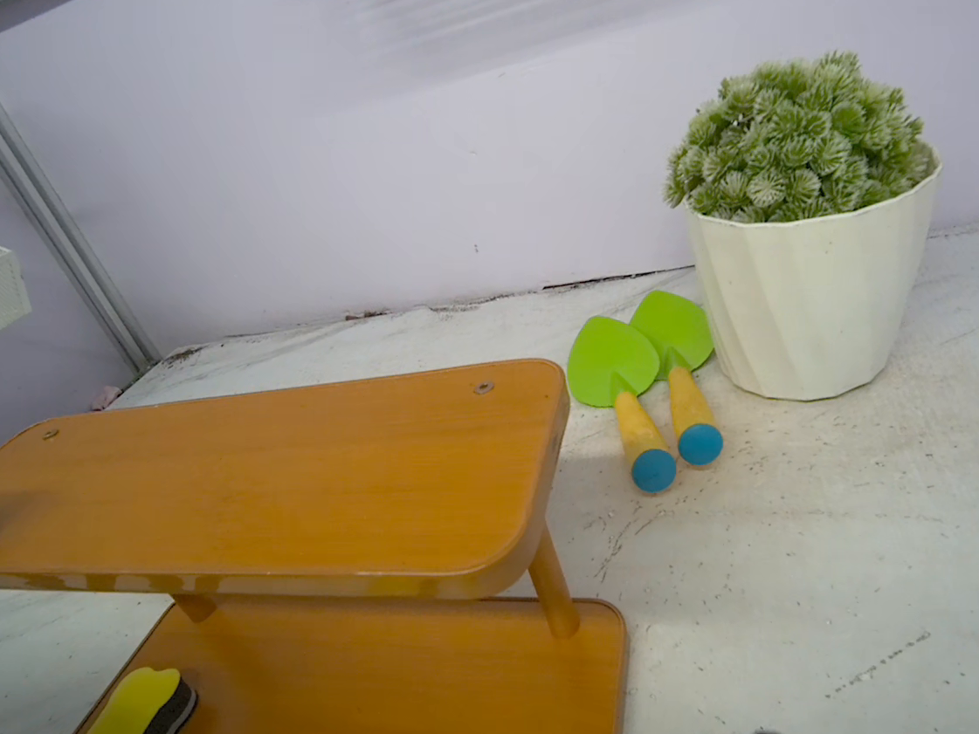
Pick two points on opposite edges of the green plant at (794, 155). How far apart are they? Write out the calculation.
Actual size ≈ 9.1 cm
Edge pixels: (779, 62), (805, 217)
Size in the image = √((805 - 779)² + (217 - 62)²) = 157 px
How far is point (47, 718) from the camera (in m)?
0.351
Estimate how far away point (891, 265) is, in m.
0.322
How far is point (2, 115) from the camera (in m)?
0.673
